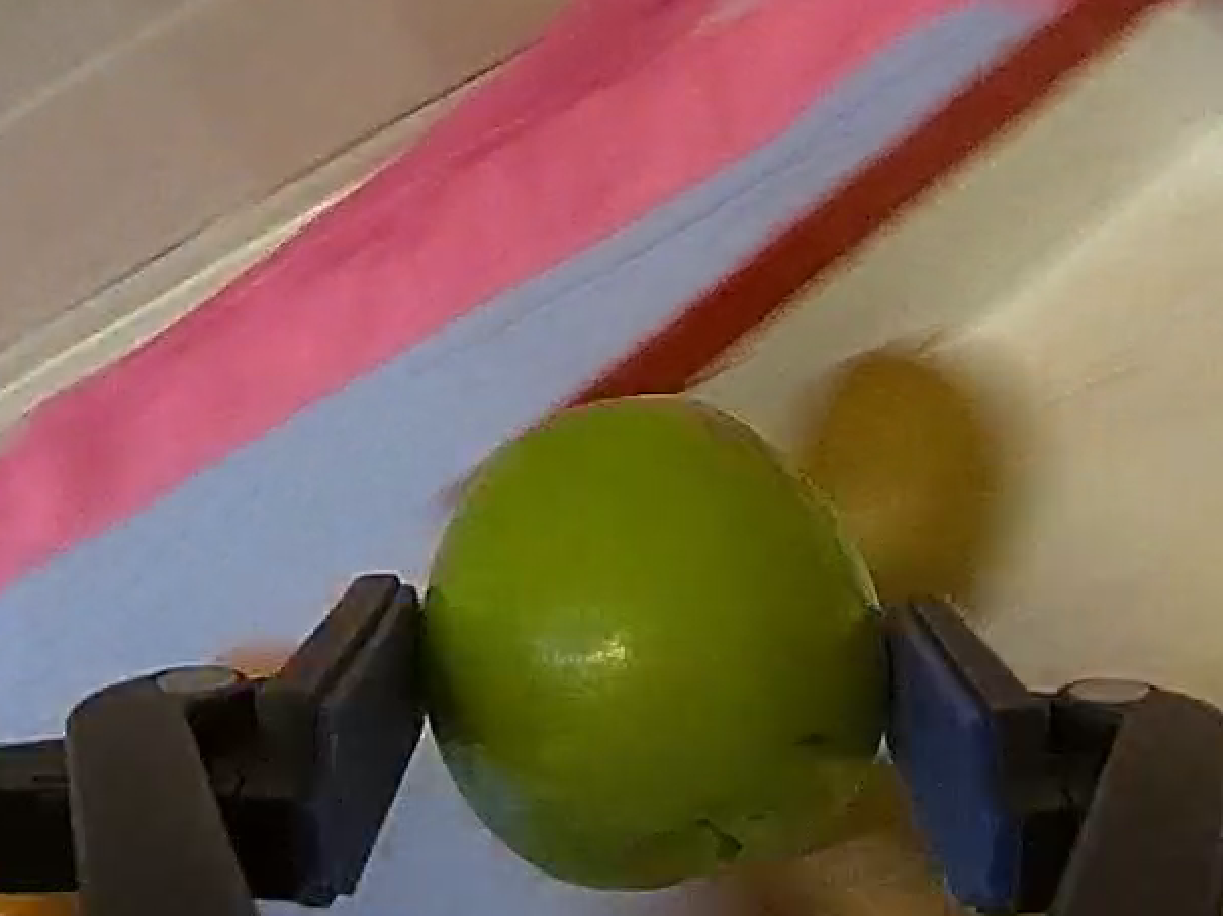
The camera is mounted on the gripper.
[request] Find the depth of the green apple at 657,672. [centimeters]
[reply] Roughly 12.0 cm.
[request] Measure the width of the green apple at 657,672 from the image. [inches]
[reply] 1.6 in
